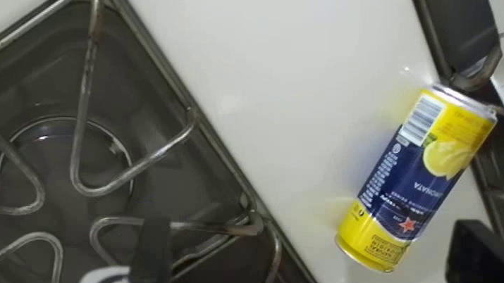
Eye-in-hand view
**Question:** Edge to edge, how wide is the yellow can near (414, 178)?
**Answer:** 5.6 centimeters

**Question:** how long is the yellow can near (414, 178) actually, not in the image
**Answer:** 14.6 centimeters

